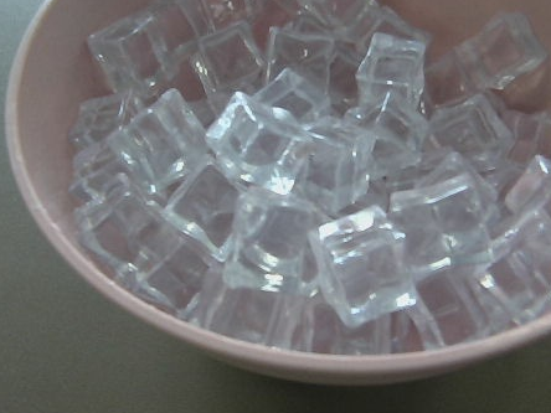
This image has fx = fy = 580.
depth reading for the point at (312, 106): 206 millimeters
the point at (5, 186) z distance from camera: 275 millimeters
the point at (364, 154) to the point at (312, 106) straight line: 29 millimeters
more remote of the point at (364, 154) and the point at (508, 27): the point at (508, 27)
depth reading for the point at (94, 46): 206 millimeters
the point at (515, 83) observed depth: 225 millimeters
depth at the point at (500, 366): 217 millimeters
